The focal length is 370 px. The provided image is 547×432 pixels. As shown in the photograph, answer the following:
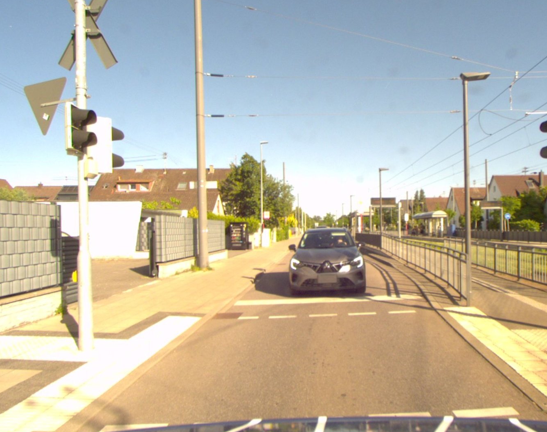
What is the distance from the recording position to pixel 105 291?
1019 centimetres

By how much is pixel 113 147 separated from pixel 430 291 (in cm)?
729

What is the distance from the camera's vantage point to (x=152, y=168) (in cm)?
5740

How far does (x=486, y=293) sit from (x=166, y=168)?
53629 mm

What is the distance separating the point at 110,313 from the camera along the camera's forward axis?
302 inches

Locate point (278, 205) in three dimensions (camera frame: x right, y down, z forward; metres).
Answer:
(0.80, -0.99, 39.02)

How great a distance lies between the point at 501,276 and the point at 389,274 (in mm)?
3462

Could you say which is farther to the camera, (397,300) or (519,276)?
(519,276)

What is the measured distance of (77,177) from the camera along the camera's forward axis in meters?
4.97

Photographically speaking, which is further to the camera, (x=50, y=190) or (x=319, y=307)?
(x=50, y=190)

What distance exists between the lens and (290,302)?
860cm

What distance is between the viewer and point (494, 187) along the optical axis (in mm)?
56816

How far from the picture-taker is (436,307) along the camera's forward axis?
275 inches

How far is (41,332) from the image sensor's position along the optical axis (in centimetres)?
643

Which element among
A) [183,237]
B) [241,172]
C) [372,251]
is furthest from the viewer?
[241,172]

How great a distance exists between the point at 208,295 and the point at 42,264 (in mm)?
3905

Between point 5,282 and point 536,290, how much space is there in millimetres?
10589

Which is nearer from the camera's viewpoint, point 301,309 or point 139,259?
point 301,309

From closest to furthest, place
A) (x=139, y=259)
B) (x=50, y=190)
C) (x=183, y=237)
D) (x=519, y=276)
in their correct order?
(x=519, y=276) → (x=183, y=237) → (x=139, y=259) → (x=50, y=190)

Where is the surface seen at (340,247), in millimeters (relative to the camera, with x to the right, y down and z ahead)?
(1947, 899, 10367)

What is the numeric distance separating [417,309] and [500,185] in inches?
2295

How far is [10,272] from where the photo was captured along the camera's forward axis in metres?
6.17

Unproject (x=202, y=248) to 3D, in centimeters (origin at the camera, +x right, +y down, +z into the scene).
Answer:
(-242, 118, 1382)
